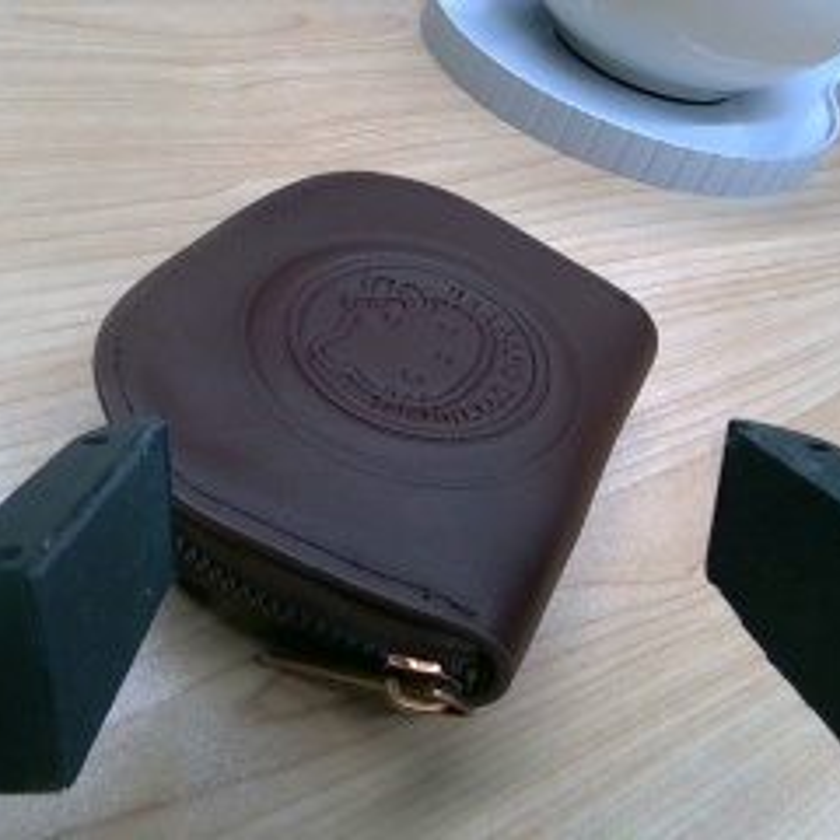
* **width of the brown leather pouch (cm):** 8
